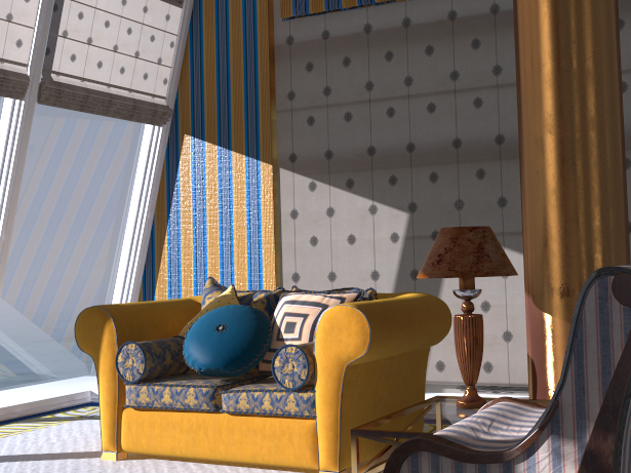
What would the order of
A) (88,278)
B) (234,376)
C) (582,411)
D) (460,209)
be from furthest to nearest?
(88,278), (460,209), (234,376), (582,411)

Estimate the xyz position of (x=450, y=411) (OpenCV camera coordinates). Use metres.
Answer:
(1.49, 1.92, 9.99)

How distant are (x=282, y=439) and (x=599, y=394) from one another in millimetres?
2352

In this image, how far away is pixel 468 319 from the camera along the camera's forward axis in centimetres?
391

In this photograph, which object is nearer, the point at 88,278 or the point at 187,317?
the point at 187,317

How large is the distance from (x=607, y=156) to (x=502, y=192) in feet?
6.57

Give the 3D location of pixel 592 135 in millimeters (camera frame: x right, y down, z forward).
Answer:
(1263, -458, 4069)

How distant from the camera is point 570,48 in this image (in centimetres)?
409

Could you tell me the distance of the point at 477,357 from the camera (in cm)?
392

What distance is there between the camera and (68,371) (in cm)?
3145

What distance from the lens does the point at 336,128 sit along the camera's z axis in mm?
6717

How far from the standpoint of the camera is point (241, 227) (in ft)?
23.2

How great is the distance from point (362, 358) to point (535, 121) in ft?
4.46

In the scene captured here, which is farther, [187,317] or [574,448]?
[187,317]

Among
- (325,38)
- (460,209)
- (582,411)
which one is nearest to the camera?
(582,411)

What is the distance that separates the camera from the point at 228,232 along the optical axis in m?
7.13

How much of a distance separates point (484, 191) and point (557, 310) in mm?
2151

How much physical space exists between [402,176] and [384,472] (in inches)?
159

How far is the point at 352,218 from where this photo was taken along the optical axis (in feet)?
21.8

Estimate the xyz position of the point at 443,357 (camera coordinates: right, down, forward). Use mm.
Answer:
(889, 836, 6281)

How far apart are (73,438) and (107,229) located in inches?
1065

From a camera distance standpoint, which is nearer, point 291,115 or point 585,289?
point 585,289

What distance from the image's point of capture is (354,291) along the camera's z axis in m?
4.85
